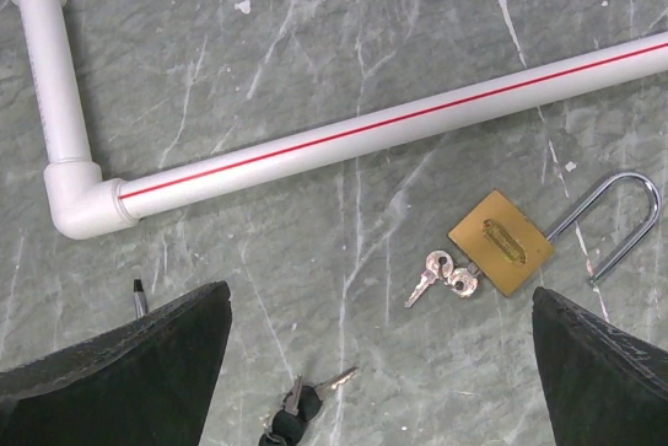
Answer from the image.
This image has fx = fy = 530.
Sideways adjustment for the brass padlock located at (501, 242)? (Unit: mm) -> 69 mm to the right
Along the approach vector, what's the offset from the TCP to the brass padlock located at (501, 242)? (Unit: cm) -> 13.2 cm
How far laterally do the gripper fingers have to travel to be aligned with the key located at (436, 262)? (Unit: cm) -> 2.8 cm to the right
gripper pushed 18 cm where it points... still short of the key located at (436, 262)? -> No
